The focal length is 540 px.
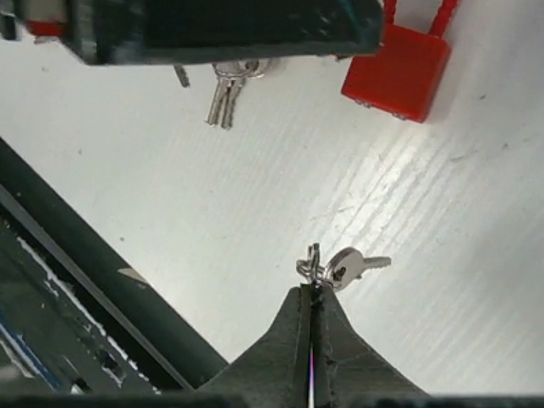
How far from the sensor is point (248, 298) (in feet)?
0.873

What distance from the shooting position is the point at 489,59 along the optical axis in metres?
0.199

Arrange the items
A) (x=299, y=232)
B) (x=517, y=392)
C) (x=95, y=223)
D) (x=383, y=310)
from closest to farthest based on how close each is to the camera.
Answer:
1. (x=517, y=392)
2. (x=383, y=310)
3. (x=299, y=232)
4. (x=95, y=223)

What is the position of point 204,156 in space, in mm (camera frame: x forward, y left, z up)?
(277, 33, 24)

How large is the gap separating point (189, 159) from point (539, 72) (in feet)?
0.555

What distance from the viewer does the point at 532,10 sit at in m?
0.190

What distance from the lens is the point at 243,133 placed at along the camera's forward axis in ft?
0.863

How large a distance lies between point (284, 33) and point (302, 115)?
0.358 feet

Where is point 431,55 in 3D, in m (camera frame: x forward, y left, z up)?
(0.195, -0.058, 0.054)

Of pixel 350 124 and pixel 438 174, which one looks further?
pixel 350 124

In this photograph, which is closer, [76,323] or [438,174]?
[438,174]

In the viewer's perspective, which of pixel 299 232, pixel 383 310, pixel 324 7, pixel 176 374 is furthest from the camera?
pixel 176 374

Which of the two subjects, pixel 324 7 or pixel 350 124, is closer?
pixel 324 7

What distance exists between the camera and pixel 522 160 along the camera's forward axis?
19.3cm

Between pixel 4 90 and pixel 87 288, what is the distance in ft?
0.468

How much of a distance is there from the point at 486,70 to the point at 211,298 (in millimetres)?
169

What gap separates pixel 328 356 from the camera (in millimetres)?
93

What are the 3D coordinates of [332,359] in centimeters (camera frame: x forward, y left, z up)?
(9.1, -1.0, -2.7)

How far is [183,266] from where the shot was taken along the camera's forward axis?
0.947 ft

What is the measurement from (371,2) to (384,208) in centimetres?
9.8

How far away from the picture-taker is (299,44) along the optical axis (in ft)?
0.458

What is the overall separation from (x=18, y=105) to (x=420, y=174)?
0.270 metres

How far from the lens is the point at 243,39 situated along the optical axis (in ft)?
0.427
